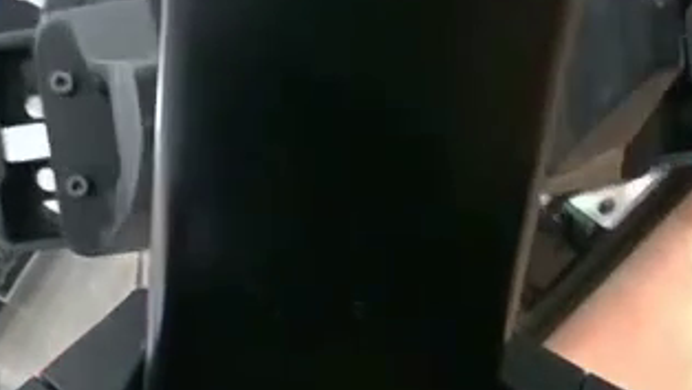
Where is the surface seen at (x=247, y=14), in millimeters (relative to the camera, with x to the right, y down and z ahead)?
(-8, -14, 54)

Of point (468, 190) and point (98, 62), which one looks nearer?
point (468, 190)

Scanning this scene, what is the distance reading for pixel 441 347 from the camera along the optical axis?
0.217ft

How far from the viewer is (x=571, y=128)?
0.14 meters

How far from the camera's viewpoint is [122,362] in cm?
7.5

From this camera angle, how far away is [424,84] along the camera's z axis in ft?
0.19

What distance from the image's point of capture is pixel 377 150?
5.9 centimetres

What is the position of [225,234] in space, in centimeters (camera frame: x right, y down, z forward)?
(-1.0, 0.3, 5.9)

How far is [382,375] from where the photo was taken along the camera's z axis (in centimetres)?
6.6

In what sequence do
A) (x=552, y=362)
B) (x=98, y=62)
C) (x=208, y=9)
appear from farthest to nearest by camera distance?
(x=98, y=62), (x=552, y=362), (x=208, y=9)

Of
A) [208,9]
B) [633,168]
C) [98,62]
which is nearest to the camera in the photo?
[208,9]

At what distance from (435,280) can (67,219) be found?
12.4 cm

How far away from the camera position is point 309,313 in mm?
62

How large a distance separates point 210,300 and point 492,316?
0.082 feet

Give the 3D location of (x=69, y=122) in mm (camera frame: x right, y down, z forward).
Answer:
(-65, -17, 161)

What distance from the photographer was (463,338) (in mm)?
66

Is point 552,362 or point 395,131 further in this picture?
point 552,362

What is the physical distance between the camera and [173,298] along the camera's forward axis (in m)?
0.06

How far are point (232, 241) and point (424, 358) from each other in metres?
0.02

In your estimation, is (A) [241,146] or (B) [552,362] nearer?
(A) [241,146]

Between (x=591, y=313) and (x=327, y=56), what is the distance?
393 mm
